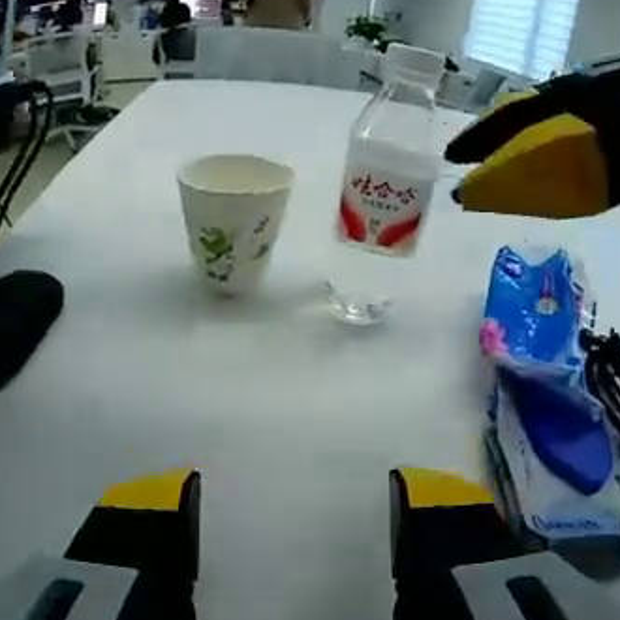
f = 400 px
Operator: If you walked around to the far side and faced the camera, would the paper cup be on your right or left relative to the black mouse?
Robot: Left
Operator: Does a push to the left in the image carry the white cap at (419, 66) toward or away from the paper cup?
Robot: Toward
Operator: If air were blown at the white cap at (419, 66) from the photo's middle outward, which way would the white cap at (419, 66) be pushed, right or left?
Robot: Right
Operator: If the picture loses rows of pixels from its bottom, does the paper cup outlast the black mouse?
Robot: Yes
